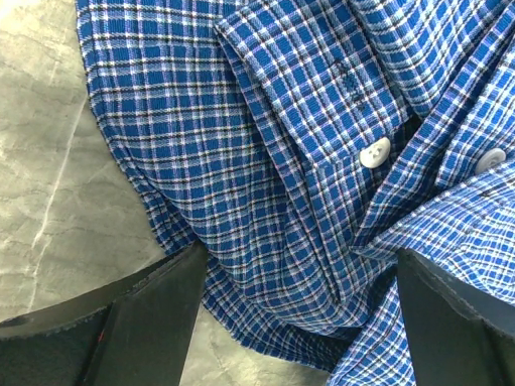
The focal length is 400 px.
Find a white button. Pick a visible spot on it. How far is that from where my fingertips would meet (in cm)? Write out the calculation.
Where the fingertips would meet: at (300, 254), depth ~ 14.9 cm
White button: at (374, 154), depth ~ 13.4 cm
Forward = object depth - fingertip depth = 13.4 - 14.9 = -1.5 cm
Right of the fingertips ~ 2.6 cm
Down from the fingertips ~ -3.5 cm
Distance = sqrt(forward**2 + right**2 + down**2) = sqrt((-1.5)**2 + 2.6**2 + (-3.5)**2) = 4.6 cm
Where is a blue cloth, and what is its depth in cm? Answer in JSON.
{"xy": [244, 79], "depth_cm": 12.0}
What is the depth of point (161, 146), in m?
0.12
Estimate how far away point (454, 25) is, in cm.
11.9
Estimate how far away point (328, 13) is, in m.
0.12
